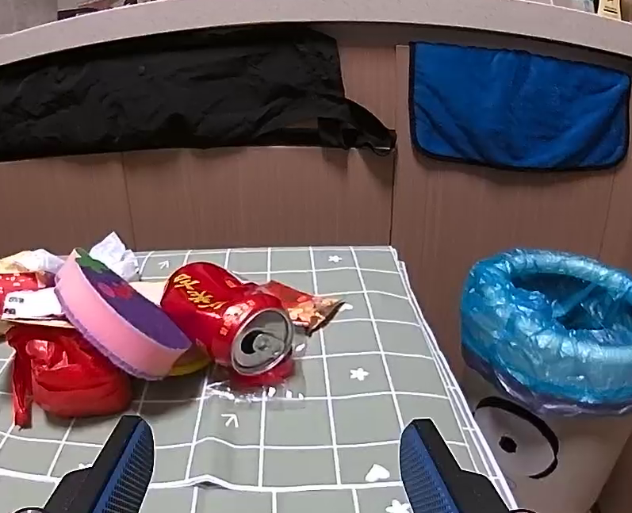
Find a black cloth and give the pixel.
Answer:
(162, 94)

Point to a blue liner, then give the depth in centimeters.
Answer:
(563, 332), 41.4 centimeters

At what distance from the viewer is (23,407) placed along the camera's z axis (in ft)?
0.978

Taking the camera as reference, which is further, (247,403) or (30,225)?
(30,225)

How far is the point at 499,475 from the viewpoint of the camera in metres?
0.286

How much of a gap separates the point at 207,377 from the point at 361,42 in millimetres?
512

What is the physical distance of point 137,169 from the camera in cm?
76.2

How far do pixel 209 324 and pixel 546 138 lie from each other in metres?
0.576

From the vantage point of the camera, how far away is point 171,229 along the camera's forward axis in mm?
798

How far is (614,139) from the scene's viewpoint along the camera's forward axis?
2.093 ft

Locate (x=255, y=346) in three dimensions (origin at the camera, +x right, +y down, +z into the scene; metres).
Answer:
(-0.041, 0.062, 0.332)

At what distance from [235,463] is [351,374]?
0.120 metres

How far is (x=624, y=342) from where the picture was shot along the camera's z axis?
0.399m

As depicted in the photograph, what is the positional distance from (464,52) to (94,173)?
62.4 cm

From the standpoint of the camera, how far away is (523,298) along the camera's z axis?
477 millimetres

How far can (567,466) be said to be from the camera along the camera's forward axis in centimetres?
43.8

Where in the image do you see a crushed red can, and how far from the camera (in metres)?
(230, 320), 0.321 metres

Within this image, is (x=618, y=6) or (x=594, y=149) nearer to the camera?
(x=594, y=149)

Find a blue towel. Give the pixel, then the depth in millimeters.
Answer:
(519, 106), 641 millimeters

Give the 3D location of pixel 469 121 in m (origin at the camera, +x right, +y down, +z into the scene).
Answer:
(0.220, -0.194, 0.656)

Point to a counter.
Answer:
(353, 15)

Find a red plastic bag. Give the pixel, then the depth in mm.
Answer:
[71, 376], 287 mm

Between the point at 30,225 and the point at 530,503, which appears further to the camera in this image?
the point at 30,225
